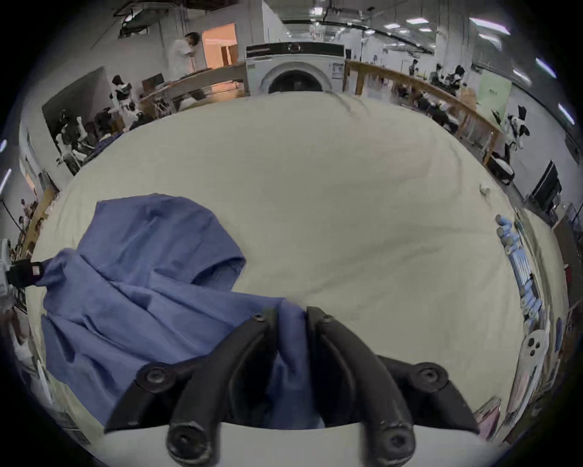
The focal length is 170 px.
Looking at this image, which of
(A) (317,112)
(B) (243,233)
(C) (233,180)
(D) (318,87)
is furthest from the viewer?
(D) (318,87)

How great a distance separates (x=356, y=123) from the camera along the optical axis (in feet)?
1.017

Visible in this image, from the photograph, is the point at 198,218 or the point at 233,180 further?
the point at 233,180

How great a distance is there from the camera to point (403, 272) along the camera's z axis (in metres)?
0.132

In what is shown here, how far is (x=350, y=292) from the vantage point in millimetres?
126

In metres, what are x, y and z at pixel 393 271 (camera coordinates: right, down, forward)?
(0.090, 0.033, 0.133)

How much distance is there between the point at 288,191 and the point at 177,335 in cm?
17.0

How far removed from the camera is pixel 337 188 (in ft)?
0.622

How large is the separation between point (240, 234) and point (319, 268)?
79 mm

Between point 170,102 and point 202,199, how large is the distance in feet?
5.809

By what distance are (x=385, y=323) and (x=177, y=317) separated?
0.151 metres

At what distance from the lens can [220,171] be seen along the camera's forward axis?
218 millimetres

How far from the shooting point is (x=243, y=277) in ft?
0.409

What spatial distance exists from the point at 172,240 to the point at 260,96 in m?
0.654

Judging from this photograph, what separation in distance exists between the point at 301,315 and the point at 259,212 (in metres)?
0.112

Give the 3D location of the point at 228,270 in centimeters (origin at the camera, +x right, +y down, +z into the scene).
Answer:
(-4.4, 2.6, 11.5)

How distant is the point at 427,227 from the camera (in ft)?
0.520

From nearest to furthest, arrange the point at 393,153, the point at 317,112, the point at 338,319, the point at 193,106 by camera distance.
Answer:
the point at 338,319, the point at 393,153, the point at 317,112, the point at 193,106

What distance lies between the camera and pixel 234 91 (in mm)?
1299

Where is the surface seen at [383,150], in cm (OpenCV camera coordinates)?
(15.8, -14.3, 24.6)

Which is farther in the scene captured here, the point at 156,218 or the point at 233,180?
the point at 233,180

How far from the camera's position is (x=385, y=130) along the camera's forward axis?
0.298m

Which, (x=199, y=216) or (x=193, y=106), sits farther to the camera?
(x=193, y=106)
